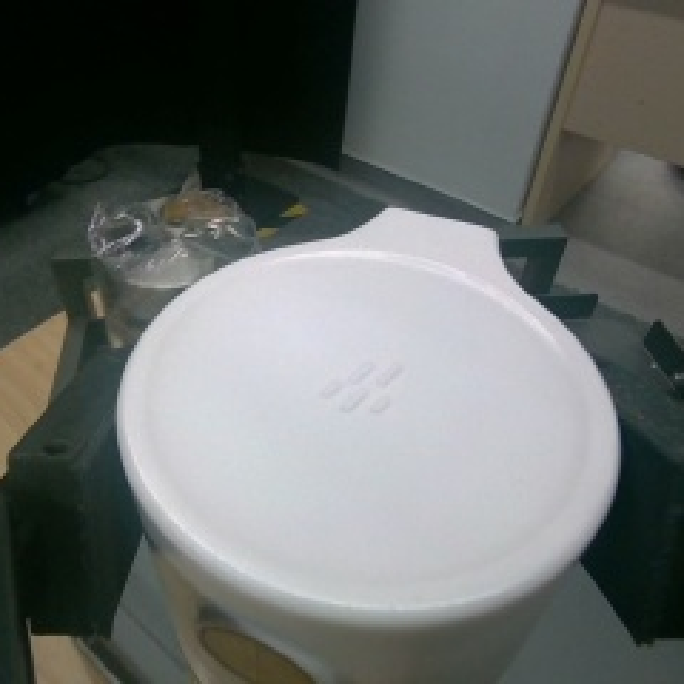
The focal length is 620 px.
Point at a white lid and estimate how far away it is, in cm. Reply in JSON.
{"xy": [369, 426], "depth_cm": 7.7}
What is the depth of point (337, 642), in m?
0.063
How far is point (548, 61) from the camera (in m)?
1.538
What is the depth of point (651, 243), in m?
1.781
